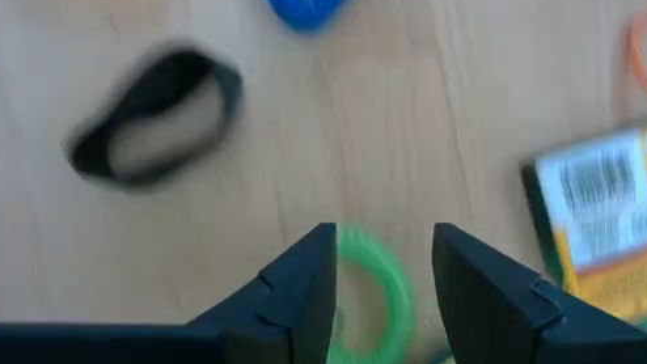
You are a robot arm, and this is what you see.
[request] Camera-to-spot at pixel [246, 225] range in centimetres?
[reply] About 14.2 centimeters
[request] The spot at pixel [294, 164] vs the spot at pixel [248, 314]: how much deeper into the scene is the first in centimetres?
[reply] About 8.1 centimeters
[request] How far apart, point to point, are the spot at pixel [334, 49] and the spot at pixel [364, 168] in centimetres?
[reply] About 4.2 centimeters
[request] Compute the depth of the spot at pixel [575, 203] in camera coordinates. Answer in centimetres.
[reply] About 14.5 centimeters
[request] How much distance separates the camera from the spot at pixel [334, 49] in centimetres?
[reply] About 14.5 centimeters
